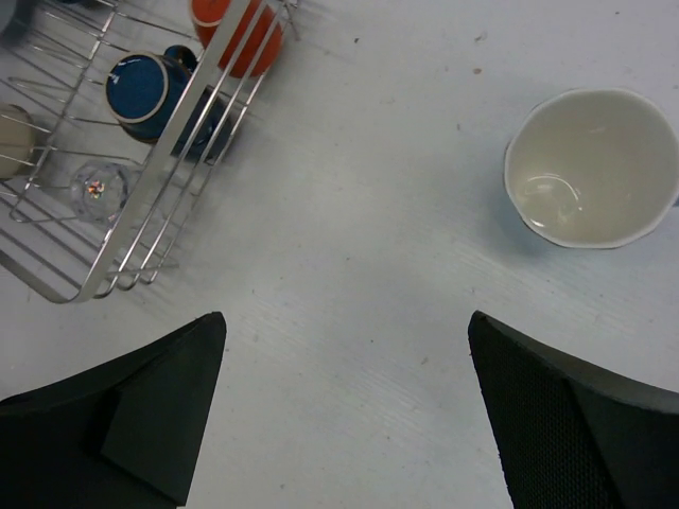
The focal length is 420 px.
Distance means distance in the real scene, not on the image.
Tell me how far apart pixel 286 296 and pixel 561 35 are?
11.77 inches

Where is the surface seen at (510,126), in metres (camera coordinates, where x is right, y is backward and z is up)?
(0.126, -0.321, 0.104)

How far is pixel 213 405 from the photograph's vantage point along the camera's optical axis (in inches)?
14.41

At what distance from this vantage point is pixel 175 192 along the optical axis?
386 mm

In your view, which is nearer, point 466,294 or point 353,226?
point 466,294

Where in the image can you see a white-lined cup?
(594, 163)

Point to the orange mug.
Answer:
(239, 25)

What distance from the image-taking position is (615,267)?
299mm

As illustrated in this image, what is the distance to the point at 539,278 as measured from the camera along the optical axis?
12.22 inches

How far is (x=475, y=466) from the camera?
1.028 feet

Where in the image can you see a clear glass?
(99,190)

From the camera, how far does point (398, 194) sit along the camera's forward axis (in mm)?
338

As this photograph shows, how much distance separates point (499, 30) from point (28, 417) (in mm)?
376

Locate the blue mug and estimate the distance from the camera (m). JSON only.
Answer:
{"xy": [150, 89], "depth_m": 0.274}

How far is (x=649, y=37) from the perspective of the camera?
0.303 metres

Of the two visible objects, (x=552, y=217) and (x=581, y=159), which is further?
(x=552, y=217)

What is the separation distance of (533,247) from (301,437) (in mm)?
239

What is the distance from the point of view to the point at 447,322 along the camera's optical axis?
324 mm

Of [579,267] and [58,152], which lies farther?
[58,152]

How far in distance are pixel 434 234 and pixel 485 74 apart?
5.24 inches

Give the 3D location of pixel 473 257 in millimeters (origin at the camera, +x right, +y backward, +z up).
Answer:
(97, -322, 3)
